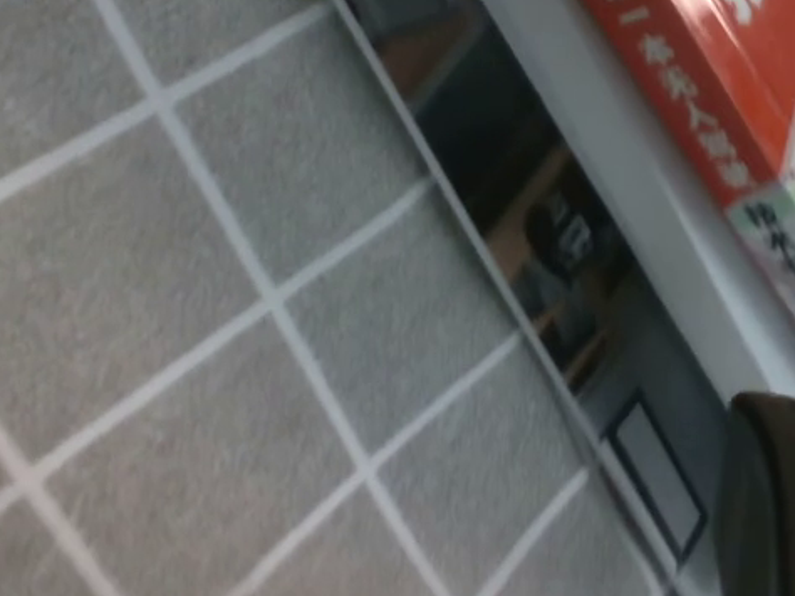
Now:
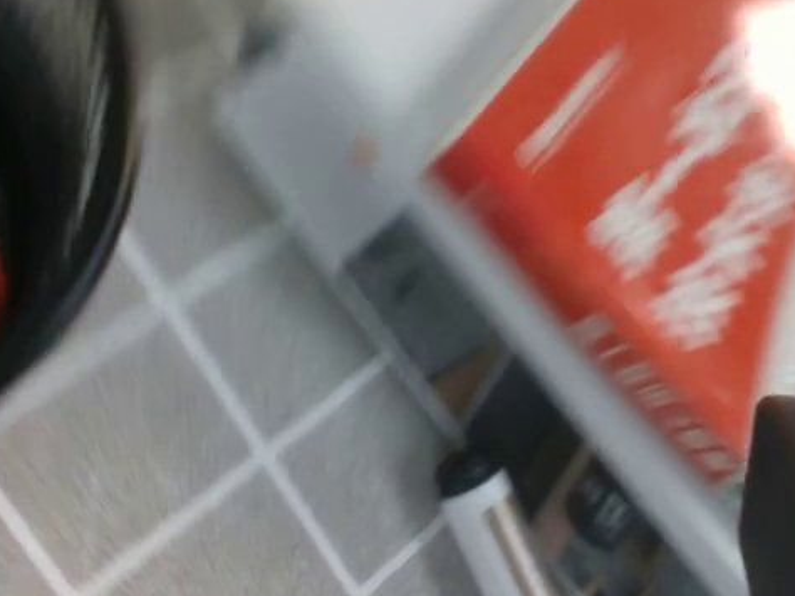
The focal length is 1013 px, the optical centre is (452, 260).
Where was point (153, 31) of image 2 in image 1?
out of view
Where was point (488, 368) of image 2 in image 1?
[456, 43]
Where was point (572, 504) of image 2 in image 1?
[534, 221]
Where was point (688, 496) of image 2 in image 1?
[683, 214]
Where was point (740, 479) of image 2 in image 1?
[754, 195]
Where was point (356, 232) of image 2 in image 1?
out of view
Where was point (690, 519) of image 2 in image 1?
[678, 243]
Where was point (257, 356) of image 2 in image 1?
out of view
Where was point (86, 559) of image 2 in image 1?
out of view
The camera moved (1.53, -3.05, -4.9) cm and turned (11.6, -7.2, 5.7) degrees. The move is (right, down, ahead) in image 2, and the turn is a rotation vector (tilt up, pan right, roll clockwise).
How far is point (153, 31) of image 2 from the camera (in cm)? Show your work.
Match in image 1: out of view, so can't triangulate
Estimated depth ~ 22.8 cm
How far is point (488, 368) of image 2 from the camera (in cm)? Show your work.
Match in image 1: (456, 43)
Lens distortion: small
Without the rotation = (456, 43) rotated by (-11.6, 7.2, -5.7) degrees = (572, 245)
Disparity in y = 245 - 368 = -123 px
Pixels from centre = 245 - 260 = -15 px
Depth = (focal length * move down - pixels from centre * move ahead) / disparity = (1013 * (-3.05) - (-15) * (-4.9)) / (-123) = (-3089.65 - 73.5) / (-123) = -3163.15 / (-123) = 25.7 cm
